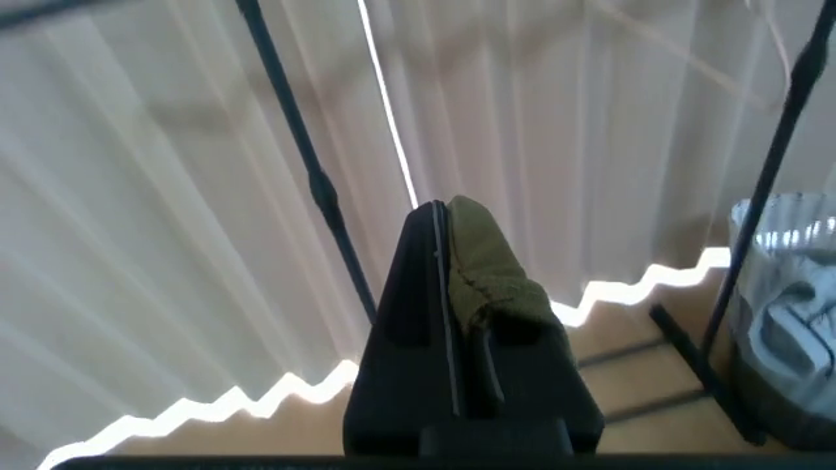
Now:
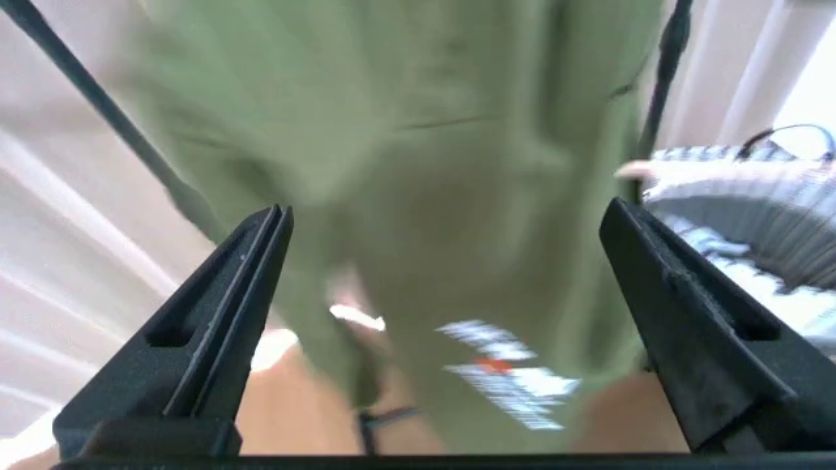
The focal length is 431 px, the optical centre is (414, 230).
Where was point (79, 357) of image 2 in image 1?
[154, 360]
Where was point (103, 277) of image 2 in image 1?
[197, 279]
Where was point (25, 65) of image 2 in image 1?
[188, 69]
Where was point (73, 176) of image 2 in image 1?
[200, 174]
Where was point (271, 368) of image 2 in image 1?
[329, 398]
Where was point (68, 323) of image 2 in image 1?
[154, 322]
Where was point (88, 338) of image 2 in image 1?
[167, 341]
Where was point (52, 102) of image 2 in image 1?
[200, 103]
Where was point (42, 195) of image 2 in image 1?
[168, 189]
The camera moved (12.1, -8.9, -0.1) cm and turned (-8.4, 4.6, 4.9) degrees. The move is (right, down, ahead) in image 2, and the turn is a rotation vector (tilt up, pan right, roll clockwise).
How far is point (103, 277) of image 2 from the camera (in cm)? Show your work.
In image 1: (197, 279)
Lens distortion: small
With the camera's turn undone = (197, 279) rotated by (8.4, -4.6, -4.9) degrees = (157, 237)
Disparity in x = 157 − 103 = 54 px
Pixels from centre = 157 − 414 = -257 px
Depth = (focal length × move right − pixels from centre × move ahead) / disparity = (431 × 12.1 − (-257) × (-0.1)) / 54 = (5215.1 − 25.7) / 54 = 5189.4 / 54 = 96.1 cm
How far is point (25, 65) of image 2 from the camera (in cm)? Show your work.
In image 1: (188, 69)
Lens distortion: small
With the camera's turn undone = (188, 69) rotated by (8.4, -4.6, -4.9) degrees = (106, 6)
Disparity in x = 106 − 25 = 81 px
Pixels from centre = 106 − 414 = -308 px
Depth = (focal length × move right − pixels from centre × move ahead) / disparity = (431 × 12.1 − (-308) × (-0.1)) / 81 = (5215.1 − 30.8) / 81 = 5184.3 / 81 = 64.0 cm
